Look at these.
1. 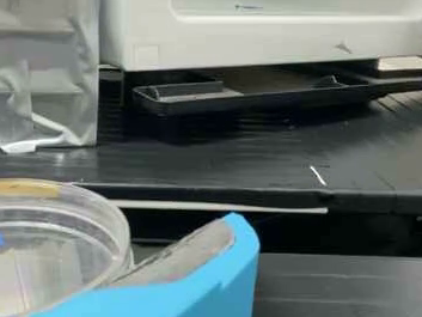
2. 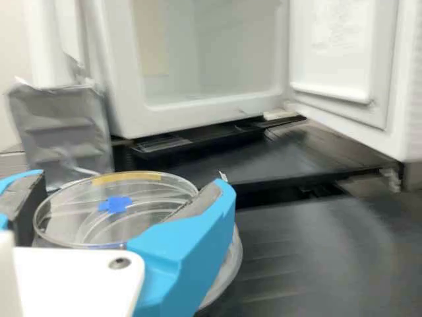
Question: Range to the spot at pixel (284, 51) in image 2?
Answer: 50.9 centimeters

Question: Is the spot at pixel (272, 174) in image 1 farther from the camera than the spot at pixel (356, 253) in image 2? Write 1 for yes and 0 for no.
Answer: 1

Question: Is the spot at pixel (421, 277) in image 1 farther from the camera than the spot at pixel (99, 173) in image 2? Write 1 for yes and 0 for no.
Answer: 0

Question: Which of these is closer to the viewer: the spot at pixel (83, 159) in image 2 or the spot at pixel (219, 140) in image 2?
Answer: the spot at pixel (83, 159) in image 2

